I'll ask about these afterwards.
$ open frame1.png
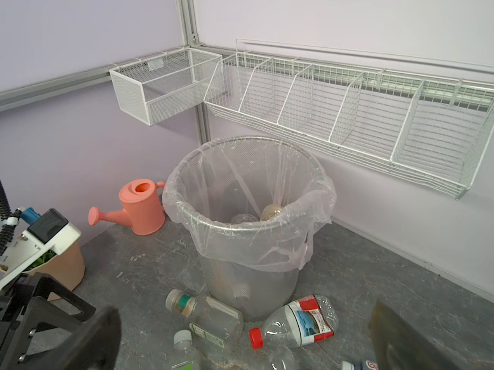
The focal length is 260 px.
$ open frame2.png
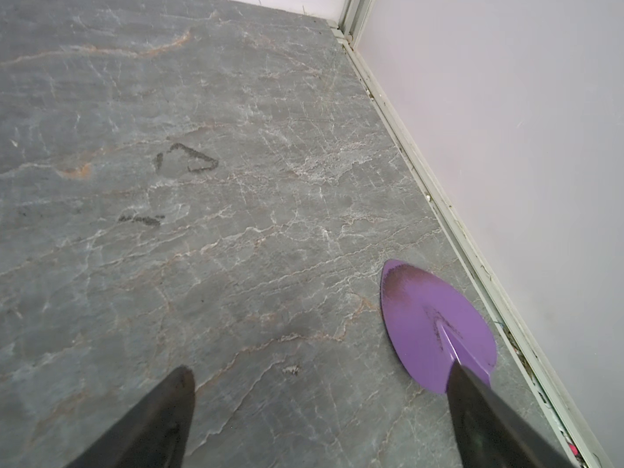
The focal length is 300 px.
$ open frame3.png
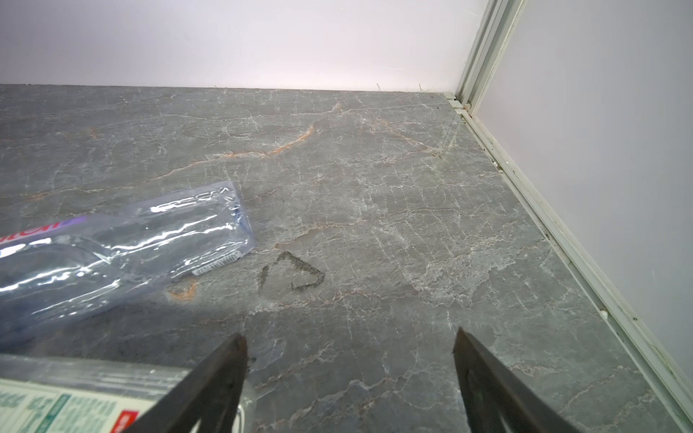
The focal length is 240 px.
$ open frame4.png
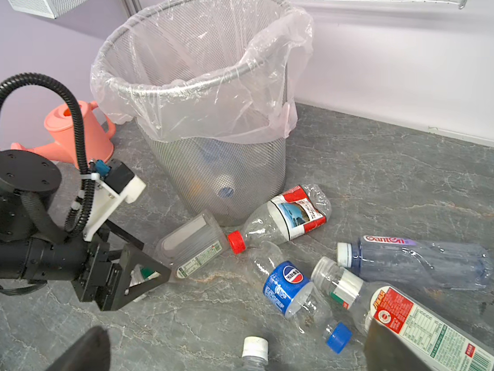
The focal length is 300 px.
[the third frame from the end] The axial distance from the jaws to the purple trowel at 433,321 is 97 mm.
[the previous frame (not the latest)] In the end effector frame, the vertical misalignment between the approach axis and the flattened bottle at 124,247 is 4 mm up.
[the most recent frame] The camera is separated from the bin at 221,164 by 412 mm.
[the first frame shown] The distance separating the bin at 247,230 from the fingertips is 275 mm.
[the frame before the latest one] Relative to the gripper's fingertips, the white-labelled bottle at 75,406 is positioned 96 mm left, 10 mm down and 13 mm back.
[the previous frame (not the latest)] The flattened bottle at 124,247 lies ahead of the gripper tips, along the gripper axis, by 57 mm.
